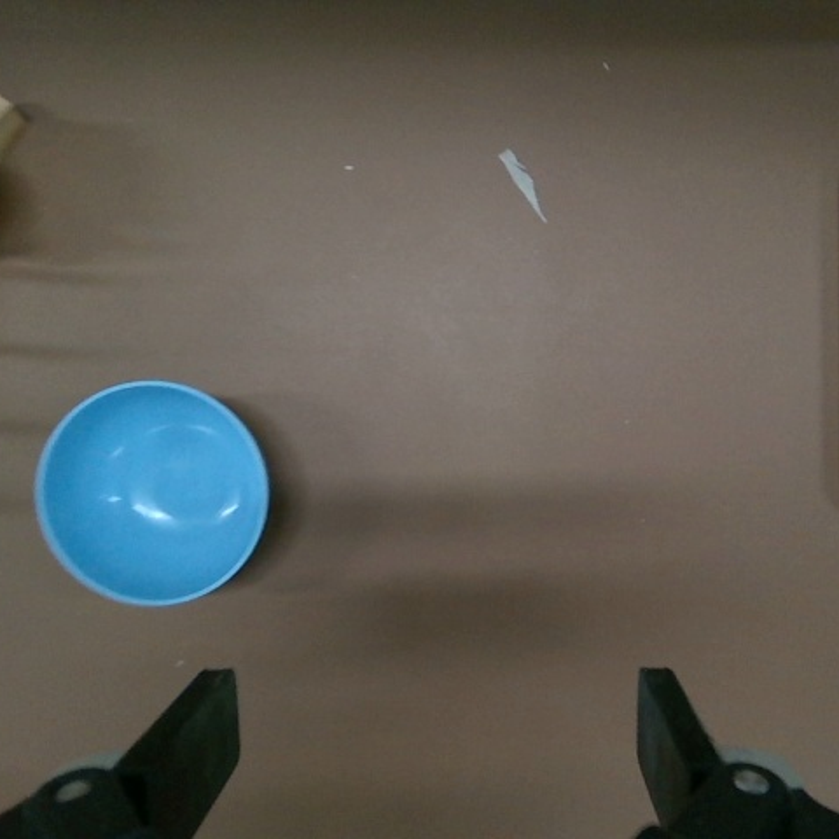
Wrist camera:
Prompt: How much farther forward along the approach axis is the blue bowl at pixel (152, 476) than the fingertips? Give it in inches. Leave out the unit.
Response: 10.7

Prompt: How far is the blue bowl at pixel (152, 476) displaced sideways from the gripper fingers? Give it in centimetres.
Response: left by 20.3

